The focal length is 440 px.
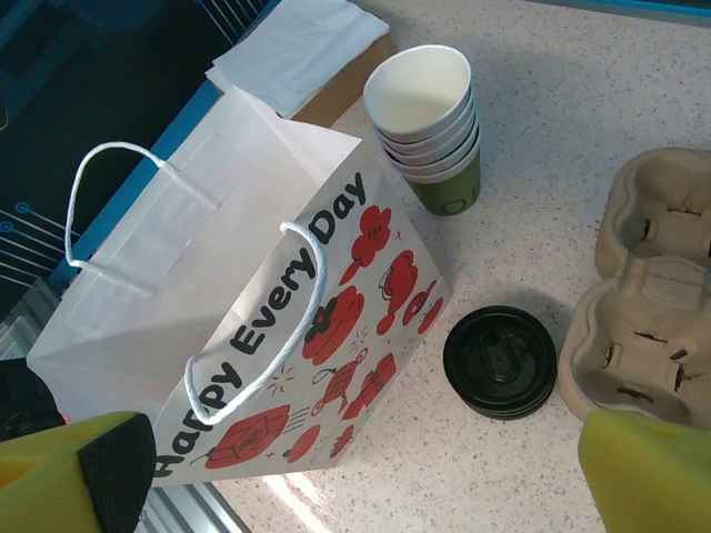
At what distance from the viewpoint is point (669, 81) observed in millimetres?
451

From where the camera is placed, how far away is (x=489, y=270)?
44.5cm

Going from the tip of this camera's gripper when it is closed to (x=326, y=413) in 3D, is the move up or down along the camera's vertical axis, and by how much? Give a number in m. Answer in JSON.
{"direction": "down", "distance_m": 0.076}

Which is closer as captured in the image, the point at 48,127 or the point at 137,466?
the point at 137,466

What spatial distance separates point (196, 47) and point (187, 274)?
581mm

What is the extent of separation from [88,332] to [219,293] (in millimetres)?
99

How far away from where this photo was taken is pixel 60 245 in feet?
2.351

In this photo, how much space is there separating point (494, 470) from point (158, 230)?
334 millimetres

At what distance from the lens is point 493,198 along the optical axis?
473mm

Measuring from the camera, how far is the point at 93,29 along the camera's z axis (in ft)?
2.016

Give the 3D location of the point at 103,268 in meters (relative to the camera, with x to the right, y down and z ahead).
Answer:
(-0.159, -0.002, 0.271)

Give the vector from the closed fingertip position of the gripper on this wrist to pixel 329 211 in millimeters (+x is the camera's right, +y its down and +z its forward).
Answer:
(-16, -66, 136)

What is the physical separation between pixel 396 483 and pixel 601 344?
219 mm

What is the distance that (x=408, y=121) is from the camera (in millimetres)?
345

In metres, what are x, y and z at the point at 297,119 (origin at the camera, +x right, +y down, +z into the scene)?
(-0.077, -0.195, 0.557)

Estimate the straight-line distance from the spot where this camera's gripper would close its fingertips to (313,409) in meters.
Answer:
0.234

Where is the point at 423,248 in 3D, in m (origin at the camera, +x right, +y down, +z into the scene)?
(0.051, -0.018, 0.335)

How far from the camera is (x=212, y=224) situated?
0.318 m

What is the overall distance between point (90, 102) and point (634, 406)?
77.3 centimetres

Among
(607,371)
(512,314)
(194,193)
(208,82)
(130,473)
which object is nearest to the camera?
(130,473)

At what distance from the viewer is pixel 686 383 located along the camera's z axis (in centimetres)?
29.6

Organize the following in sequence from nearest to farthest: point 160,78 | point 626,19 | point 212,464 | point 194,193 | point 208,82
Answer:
1. point 212,464
2. point 194,193
3. point 626,19
4. point 160,78
5. point 208,82

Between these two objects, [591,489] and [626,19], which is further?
[626,19]

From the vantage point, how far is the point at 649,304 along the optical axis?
30.0cm

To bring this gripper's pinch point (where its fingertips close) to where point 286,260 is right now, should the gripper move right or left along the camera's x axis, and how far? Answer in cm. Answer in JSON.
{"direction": "left", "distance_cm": 3.8}

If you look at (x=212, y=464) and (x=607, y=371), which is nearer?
(x=212, y=464)

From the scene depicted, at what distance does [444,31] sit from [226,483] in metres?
0.628
